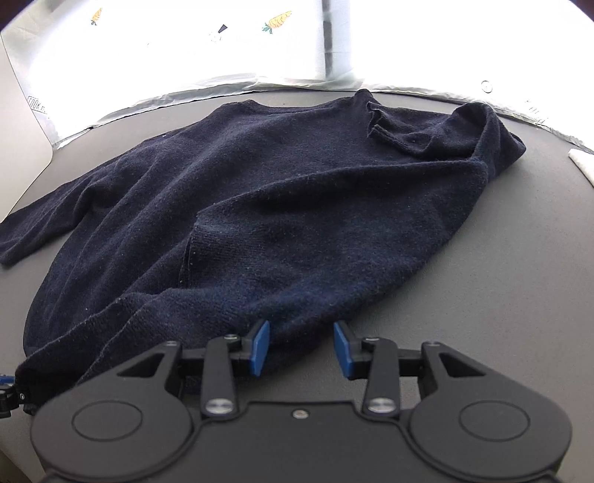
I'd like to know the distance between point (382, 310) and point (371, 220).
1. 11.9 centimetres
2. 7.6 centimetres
2
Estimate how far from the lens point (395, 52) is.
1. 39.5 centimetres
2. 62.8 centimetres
1
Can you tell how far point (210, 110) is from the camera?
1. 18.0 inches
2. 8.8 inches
1
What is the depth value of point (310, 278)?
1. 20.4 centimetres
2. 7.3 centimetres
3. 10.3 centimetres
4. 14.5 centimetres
1
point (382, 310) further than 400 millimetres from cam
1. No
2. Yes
1
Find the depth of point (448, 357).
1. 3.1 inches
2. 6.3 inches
1
